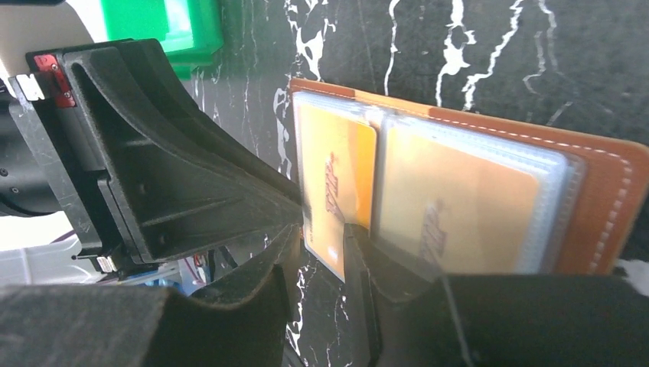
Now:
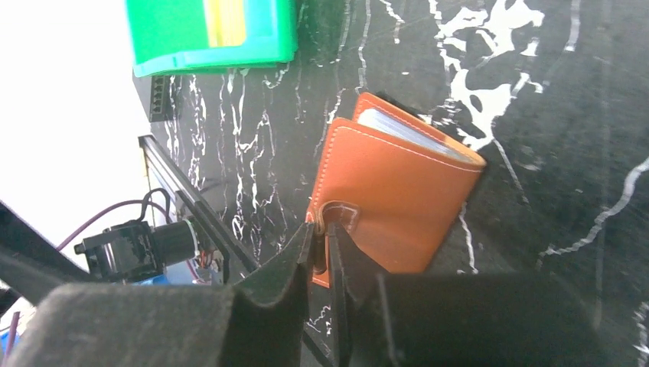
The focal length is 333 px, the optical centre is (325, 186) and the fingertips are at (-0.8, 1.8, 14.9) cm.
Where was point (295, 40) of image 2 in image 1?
[219, 37]
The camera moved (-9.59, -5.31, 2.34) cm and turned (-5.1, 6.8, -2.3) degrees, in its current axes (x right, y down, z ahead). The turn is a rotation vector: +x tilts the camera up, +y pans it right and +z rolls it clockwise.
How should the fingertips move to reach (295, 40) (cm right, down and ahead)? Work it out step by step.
Match in image 1: (219, 37)
Lens distortion: small
Corrected for the turn = (219, 37) rotated by (5.1, -6.8, 2.3) degrees = (175, -14)
Disparity in x = 175 - 295 = -120 px
Pixels from centre = 175 - 325 = -150 px
Depth = (focal length · move right - pixels from centre · move ahead) / disparity = (333 · (-9.59) - (-150) · 2.34) / (-120) = (-3193.47 - (-351)) / (-120) = -2842.47 / (-120) = 23.7 cm
Right of the camera = (x - centre x) · depth / focal length = (295 - 325) · 23.7 / 333 = -2.1 cm
Down from the camera = (y - centre y) · depth / focal length = (40 - 186) · 23.7 / 333 = -10.4 cm
Offset = (right, down, depth) - fingertips = (-2.1, -10.4, 23.7) - (-0.8, 1.8, 14.9) = (-1.3, -12.2, 8.8) cm
Would the fingertips close on that exact spot? no
